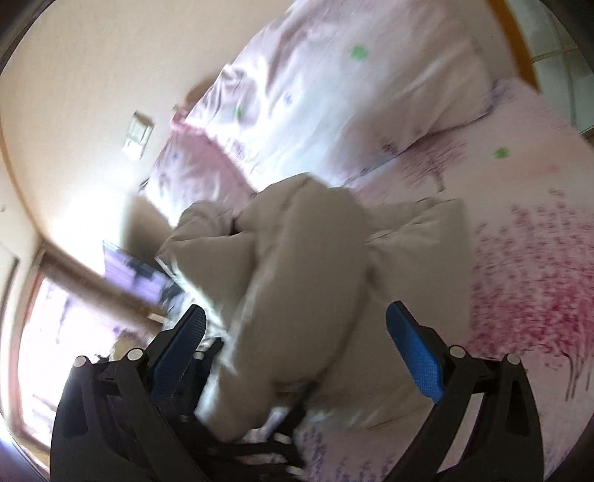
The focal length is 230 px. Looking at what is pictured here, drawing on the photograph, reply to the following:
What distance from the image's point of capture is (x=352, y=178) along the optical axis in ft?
1.29

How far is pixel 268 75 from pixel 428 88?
235mm

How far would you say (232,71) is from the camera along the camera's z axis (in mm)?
287

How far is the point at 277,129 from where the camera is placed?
1.179 feet

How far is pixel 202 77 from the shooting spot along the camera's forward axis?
16.10 inches

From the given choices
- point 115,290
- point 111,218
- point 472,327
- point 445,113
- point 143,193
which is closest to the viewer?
point 472,327

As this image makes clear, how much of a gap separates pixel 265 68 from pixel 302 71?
0.192ft

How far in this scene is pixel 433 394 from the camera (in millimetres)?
57

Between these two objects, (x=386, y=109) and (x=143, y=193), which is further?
(x=143, y=193)

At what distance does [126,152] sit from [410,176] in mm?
863

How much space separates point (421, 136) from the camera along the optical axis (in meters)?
0.30

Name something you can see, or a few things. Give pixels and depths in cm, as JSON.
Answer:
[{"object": "switch plate", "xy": [138, 135], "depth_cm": 55.3}]

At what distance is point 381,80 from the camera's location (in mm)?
231

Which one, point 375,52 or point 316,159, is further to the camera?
point 316,159

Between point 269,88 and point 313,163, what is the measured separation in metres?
0.15

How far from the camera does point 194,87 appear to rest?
0.43 meters

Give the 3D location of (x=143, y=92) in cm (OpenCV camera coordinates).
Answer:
(-42.3, -41.3, 42.8)

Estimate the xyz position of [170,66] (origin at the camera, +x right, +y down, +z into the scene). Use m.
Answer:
(-0.309, -0.430, 0.374)
